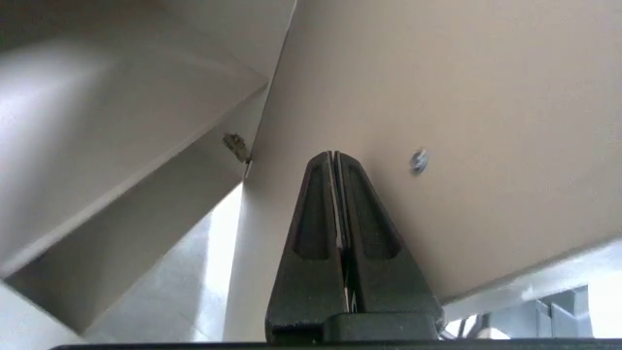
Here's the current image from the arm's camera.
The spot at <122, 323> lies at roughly 23.1 inches from the camera.
